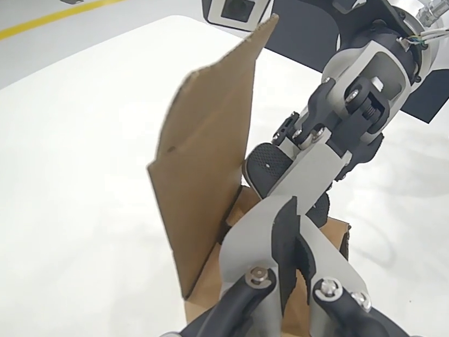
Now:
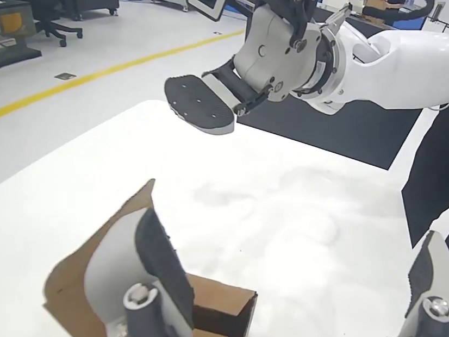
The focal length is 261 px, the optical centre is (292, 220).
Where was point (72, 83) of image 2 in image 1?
[79, 8]
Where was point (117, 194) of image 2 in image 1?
[147, 115]
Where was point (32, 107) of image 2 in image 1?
[36, 31]
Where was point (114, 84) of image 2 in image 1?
[124, 13]
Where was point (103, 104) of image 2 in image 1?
[112, 33]
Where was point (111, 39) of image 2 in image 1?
out of view
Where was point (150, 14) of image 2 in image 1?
out of view
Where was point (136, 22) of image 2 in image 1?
out of view
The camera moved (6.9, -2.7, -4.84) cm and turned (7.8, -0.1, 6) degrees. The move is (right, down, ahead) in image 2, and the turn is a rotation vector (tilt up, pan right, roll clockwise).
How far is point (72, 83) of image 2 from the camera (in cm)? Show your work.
Same point in image 1: (79, 8)
Lens distortion: too large to triangulate
Depth ≈ 183.8 cm
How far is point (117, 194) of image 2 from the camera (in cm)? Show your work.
Same point in image 1: (147, 115)
Lens distortion: too large to triangulate
Depth ≈ 36.2 cm
